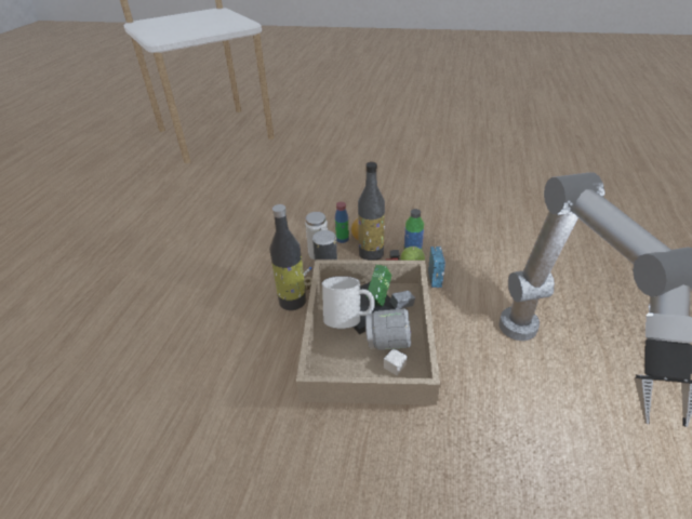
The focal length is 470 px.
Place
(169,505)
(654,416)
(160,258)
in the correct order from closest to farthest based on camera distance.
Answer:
(169,505), (654,416), (160,258)

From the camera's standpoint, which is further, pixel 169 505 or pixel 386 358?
pixel 386 358

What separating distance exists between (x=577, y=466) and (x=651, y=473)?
0.13 metres

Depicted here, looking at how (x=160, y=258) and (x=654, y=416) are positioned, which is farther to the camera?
(x=160, y=258)

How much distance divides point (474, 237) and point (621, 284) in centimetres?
42.2

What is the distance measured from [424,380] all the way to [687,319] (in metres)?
0.47

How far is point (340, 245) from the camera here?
57.44 inches

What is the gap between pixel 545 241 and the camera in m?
0.95

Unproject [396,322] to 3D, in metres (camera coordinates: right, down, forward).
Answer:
(0.113, 0.142, 1.051)

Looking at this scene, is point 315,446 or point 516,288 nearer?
point 315,446

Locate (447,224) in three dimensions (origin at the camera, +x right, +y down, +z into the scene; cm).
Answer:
(33.0, -11.5, 152.9)

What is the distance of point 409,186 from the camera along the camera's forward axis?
1720 millimetres

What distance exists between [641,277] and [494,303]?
495 millimetres

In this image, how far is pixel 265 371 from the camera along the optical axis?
1098 mm

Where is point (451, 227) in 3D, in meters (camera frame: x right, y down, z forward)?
(0.341, -0.103, 1.514)

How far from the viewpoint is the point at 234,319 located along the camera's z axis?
123.1 cm

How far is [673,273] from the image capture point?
71.7 cm

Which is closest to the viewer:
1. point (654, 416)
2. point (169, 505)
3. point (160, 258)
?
point (169, 505)

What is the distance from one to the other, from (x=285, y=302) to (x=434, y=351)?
16.32 inches

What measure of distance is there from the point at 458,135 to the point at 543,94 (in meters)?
0.68

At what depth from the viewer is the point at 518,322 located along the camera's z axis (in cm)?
113.1

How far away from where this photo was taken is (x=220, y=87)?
8.563 ft

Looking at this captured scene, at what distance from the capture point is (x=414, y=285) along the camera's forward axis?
4.274 feet
